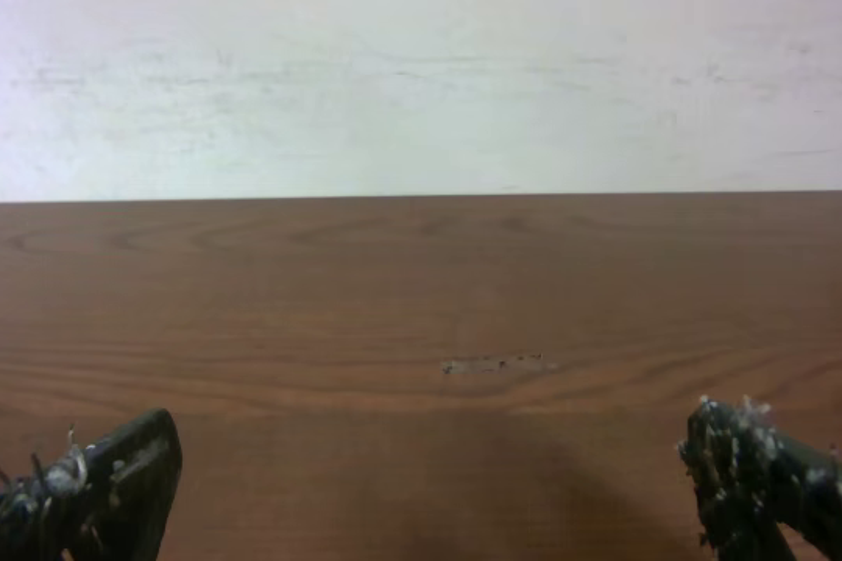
jaw tips to the small scuff at (x=498, y=366) forward along the tool axis ... 22 cm
the small scuff at (x=498, y=366) L/R of the jaws ... Right
